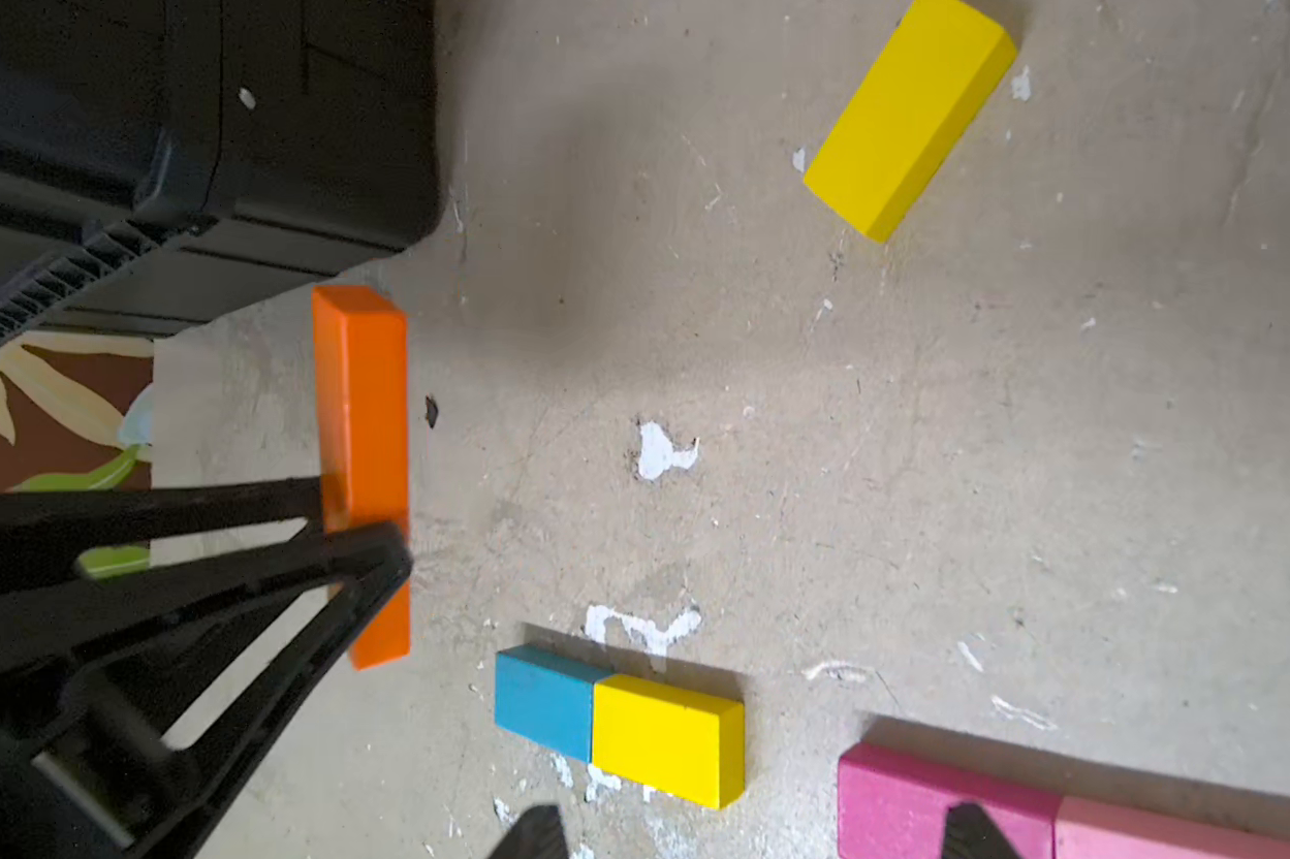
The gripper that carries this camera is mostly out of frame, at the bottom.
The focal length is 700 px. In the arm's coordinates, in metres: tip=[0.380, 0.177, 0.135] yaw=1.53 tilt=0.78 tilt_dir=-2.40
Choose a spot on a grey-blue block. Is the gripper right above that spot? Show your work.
Grey-blue block: pixel (545, 689)
Going straight down, the gripper lands at: (997, 664)
Gap right in the picture ~ -0.173 m
Gap up in the picture ~ -0.030 m
Picture right, in the arm's axes = (cos(yaw), sin(yaw)) = (cos(1.53), sin(1.53)) = (0.041, 0.999)
Picture up, in the arm's axes = (-sin(yaw), cos(yaw)) = (-0.999, 0.041)
Move = gap right * picture right + gap up * picture up = -0.173 * (0.041, 0.999) + (-0.030) * (-0.999, 0.041) = (0.023, -0.174) m
Goal = tip + move = (0.380, 0.177) + (0.023, -0.174) = (0.403, 0.003) m
Length of the move = sqrt(0.023**2 + (-0.174)**2) = 0.176 m
Lined up (within 0.02 m)? 0.176 >= 0.02, so no
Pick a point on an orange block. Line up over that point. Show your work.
Orange block: pixel (359, 323)
Going straight down, the gripper lands at: (997, 664)
Gap right in the picture ~ -0.107 m
Gap up in the picture ~ 0.080 m
Picture right, in the arm's axes = (cos(yaw), sin(yaw)) = (cos(1.53), sin(1.53)) = (0.041, 0.999)
Picture up, in the arm's axes = (-sin(yaw), cos(yaw)) = (-0.999, 0.041)
Move = gap right * picture right + gap up * picture up = -0.107 * (0.041, 0.999) + 0.080 * (-0.999, 0.041) = (-0.084, -0.104) m
Goal = tip + move = (0.380, 0.177) + (-0.084, -0.104) = (0.296, 0.073) m
Length of the move = sqrt((-0.084)**2 + (-0.104)**2) = 0.134 m
Lined up before moving (within 0.02 m)? 0.134 >= 0.02, so no
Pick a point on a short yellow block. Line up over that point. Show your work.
Short yellow block: pixel (938, 69)
Going straight down, the gripper lands at: (997, 664)
Gap right in the picture ~ -0.008 m
Gap up in the picture ~ 0.155 m
Picture right, in the arm's axes = (cos(yaw), sin(yaw)) = (cos(1.53), sin(1.53)) = (0.041, 0.999)
Picture up, in the arm's axes = (-sin(yaw), cos(yaw)) = (-0.999, 0.041)
Move = gap right * picture right + gap up * picture up = -0.008 * (0.041, 0.999) + 0.155 * (-0.999, 0.041) = (-0.155, -0.002) m
Goal = tip + move = (0.380, 0.177) + (-0.155, -0.002) = (0.225, 0.175) m
Length of the move = sqrt((-0.155)**2 + (-0.002)**2) = 0.155 m
Lined up before moving (within 0.02 m)? 0.155 >= 0.02, so no
